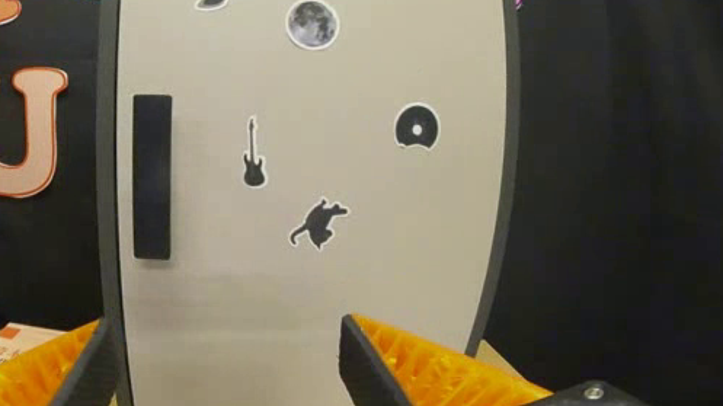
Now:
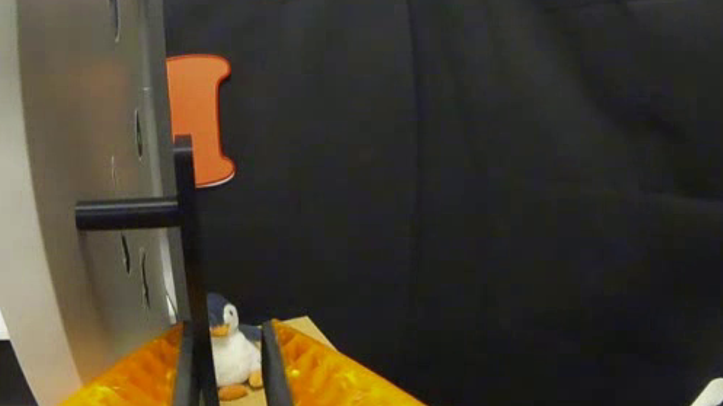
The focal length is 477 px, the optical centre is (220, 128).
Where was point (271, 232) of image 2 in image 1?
hidden
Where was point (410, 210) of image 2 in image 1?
[592, 240]
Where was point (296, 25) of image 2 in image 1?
[519, 50]
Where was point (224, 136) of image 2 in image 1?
hidden
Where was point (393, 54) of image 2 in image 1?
[596, 86]
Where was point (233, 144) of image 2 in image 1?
hidden
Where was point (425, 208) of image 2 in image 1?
[606, 239]
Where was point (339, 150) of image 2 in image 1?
[545, 176]
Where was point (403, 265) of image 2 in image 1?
[576, 294]
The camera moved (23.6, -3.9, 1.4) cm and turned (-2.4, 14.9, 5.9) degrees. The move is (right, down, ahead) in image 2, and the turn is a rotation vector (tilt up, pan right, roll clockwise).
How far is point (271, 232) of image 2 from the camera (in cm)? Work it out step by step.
In image 1: hidden, so can't triangulate
Depth ≈ 107.7 cm
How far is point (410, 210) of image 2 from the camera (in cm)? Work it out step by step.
In image 1: (592, 240)
Lens distortion: too large to triangulate
Depth ≈ 116.8 cm
